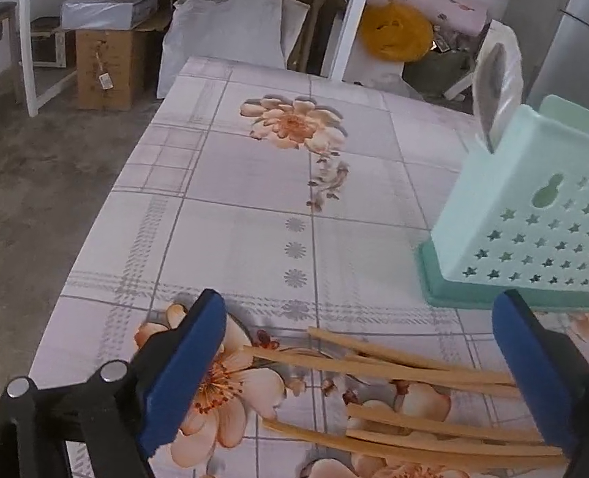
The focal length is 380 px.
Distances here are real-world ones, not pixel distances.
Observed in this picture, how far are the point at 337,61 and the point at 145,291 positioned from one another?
85.5cm

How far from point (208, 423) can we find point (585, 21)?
6.631 ft

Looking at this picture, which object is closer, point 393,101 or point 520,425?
point 520,425

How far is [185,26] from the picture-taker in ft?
3.712

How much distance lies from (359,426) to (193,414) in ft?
0.272

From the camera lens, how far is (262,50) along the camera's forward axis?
1.325 metres

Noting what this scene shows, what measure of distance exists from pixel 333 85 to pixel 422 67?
1.501 m

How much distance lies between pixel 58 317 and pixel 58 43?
1713 millimetres

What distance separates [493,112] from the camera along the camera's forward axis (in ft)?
0.546

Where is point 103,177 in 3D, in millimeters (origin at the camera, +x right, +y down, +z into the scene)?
(-557, -158, 977)

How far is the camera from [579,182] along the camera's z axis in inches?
6.50

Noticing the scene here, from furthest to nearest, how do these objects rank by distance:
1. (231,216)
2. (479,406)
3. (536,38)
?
(536,38) → (231,216) → (479,406)

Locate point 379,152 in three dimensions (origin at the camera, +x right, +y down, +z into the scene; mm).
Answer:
(86, -88, 371)

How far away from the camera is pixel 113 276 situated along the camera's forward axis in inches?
8.44

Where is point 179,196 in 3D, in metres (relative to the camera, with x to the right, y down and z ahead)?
(-0.087, -0.030, 0.274)

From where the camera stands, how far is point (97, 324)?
0.190 meters

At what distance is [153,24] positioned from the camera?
3.527 ft

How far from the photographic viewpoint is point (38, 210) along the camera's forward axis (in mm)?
837

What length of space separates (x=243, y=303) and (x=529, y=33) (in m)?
2.022

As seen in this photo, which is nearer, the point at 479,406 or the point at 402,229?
the point at 479,406

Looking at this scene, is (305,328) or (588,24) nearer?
(305,328)

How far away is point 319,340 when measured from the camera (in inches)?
8.28

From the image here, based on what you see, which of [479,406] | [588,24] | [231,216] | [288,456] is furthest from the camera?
[588,24]
